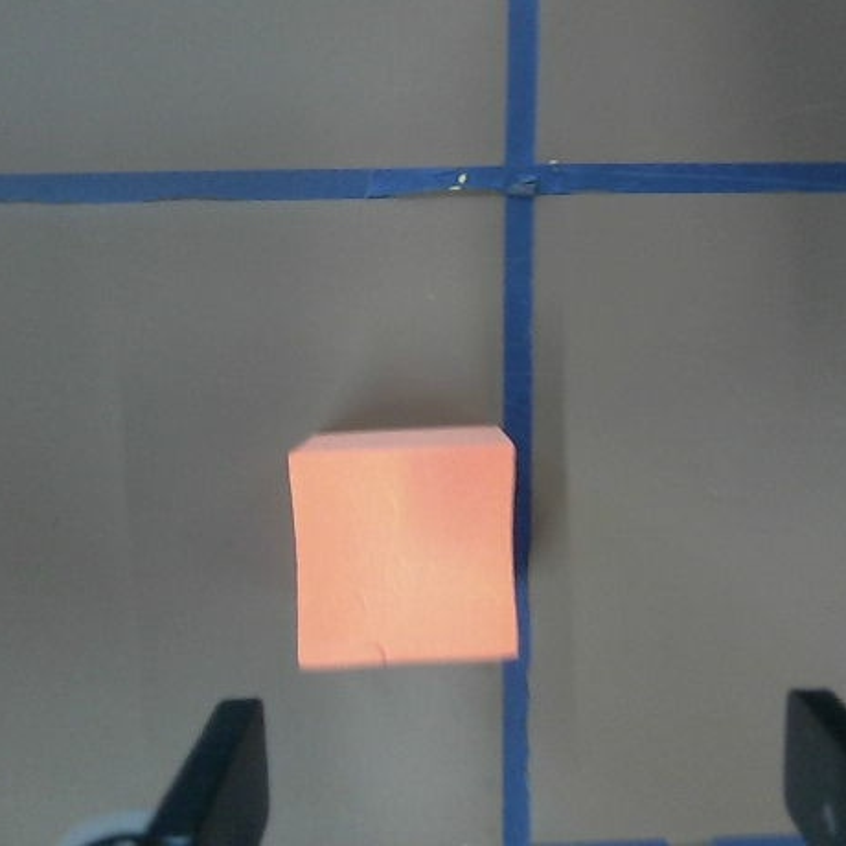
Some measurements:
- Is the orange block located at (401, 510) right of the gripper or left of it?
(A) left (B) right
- A
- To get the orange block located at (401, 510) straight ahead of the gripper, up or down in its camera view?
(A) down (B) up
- B
